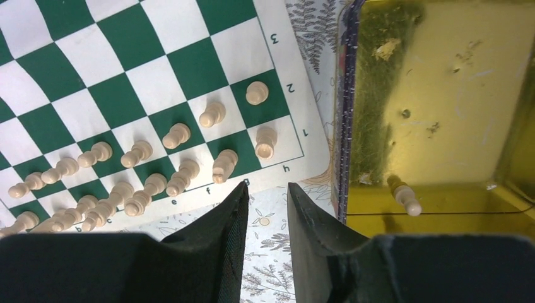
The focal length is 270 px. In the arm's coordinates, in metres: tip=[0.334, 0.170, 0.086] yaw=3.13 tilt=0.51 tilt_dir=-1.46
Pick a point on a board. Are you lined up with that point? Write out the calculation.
Board: pixel (117, 66)
Where the gripper would land: (274, 154)
Offset right in the picture: about -0.123 m
Offset up in the picture: about 0.060 m
Picture right, in the arm's axes = (cos(yaw), sin(yaw)) = (cos(3.13), sin(3.13)) = (-1.000, 0.012)
Picture up, in the arm's axes = (-sin(yaw), cos(yaw)) = (-0.012, -1.000)
Move = offset right * picture right + offset up * picture up = -0.123 * (-1.000, 0.012) + 0.060 * (-0.012, -1.000) = (0.122, -0.061) m
New position = tip + move = (0.334, 0.170) + (0.122, -0.061) = (0.456, 0.109) m
Length of the move = sqrt(0.122^2 + (-0.061)^2) = 0.136 m
Lined up (within 0.02 m)? 0.136 >= 0.02, so no
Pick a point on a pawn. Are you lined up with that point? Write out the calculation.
Pawn: pixel (140, 153)
Where the gripper would land: (274, 154)
Offset right in the picture: about -0.111 m
Offset up in the picture: about -0.007 m
Picture right, in the arm's axes = (cos(yaw), sin(yaw)) = (cos(3.13), sin(3.13)) = (-1.000, 0.012)
Picture up, in the arm's axes = (-sin(yaw), cos(yaw)) = (-0.012, -1.000)
Move = offset right * picture right + offset up * picture up = -0.111 * (-1.000, 0.012) + (-0.007) * (-0.012, -1.000) = (0.111, 0.006) m
New position = tip + move = (0.334, 0.170) + (0.111, 0.006) = (0.445, 0.176) m
Length of the move = sqrt(0.111^2 + 0.006^2) = 0.111 m
Lined up (within 0.02 m)? 0.111 >= 0.02, so no
